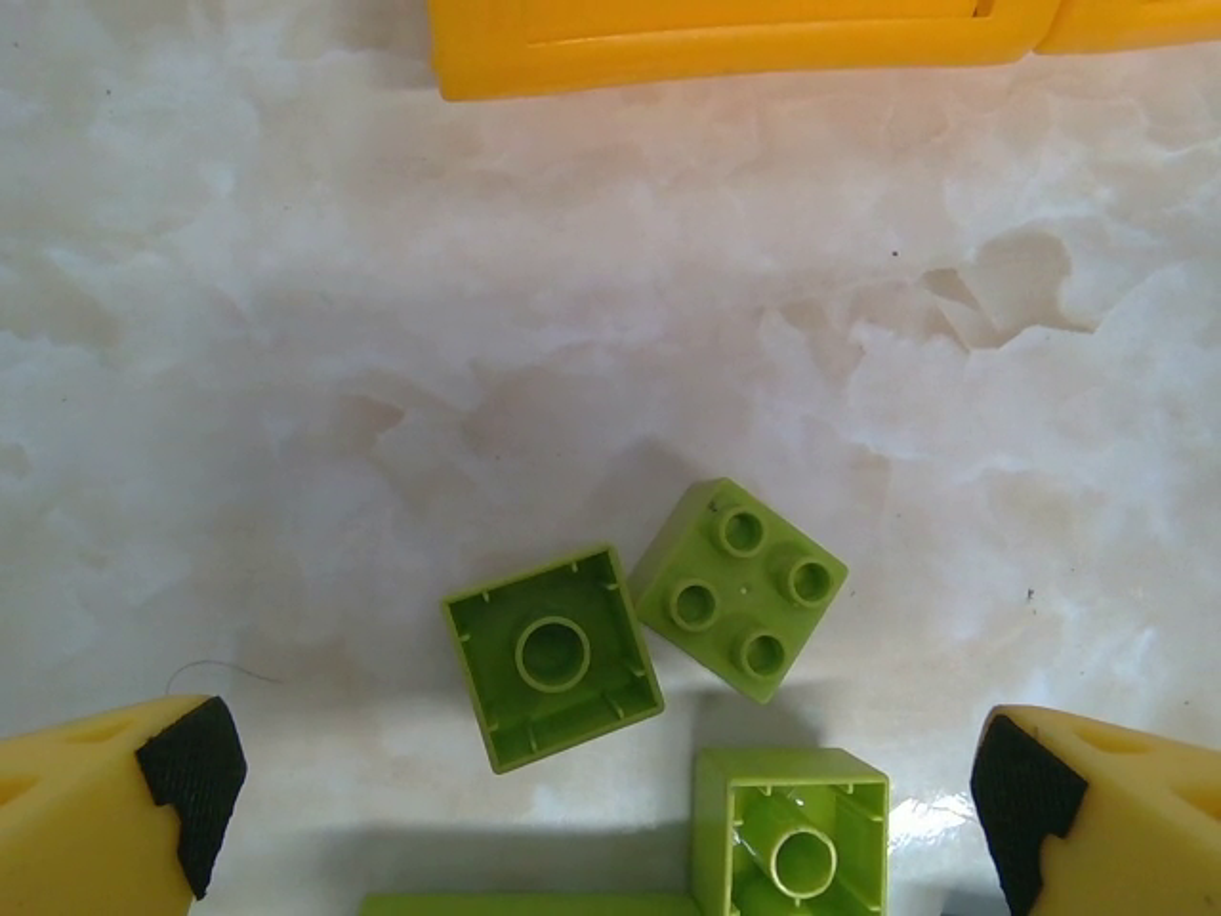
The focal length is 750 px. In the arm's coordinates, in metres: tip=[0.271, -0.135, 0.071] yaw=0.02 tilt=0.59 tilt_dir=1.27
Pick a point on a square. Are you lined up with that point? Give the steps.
Square: at (548, 640)
Going straight down, the gripper lands at: (557, 681)
Gap right in the image ≈ -0.001 m
Gap up in the image ≈ 0.006 m
Image right, in the arm's axes = (cos(yaw), sin(yaw)) = (cos(0.02), sin(0.02)) = (1.000, 0.020)
Image up, in the arm's axes = (-sin(yaw), cos(yaw)) = (-0.020, 1.000)
Move = gap right × image right + gap up × image up = -0.001 × (1.000, 0.020) + 0.006 × (-0.020, 1.000) = (-0.001, 0.006) m
Target = tip + move = (0.271, -0.135) + (-0.001, 0.006) = (0.270, -0.129) m
Distance to move = √((-0.001)² + 0.006²) = 0.006 m
Lined up (within 0.02 m)? 0.006 < 0.02, so yes
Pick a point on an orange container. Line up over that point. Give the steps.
Orange container: at (493, 46)
Going straight down, the gripper lands at: (557, 681)
Gap right in the image ≈ -0.014 m
Gap up in the image ≈ 0.106 m
Image right, in the arm's axes = (cos(yaw), sin(yaw)) = (cos(0.02), sin(0.02)) = (1.000, 0.020)
Image up, in the arm's axes = (-sin(yaw), cos(yaw)) = (-0.020, 1.000)
Move = gap right × image right + gap up × image up = -0.014 × (1.000, 0.020) + 0.106 × (-0.020, 1.000) = (-0.016, 0.106) m
Target = tip + move = (0.271, -0.135) + (-0.016, 0.106) = (0.255, -0.029) m
Distance to move = √((-0.016)² + 0.106²) = 0.107 m
Lined up to begin with (within 0.02 m)? 0.107 ≥ 0.02, so no
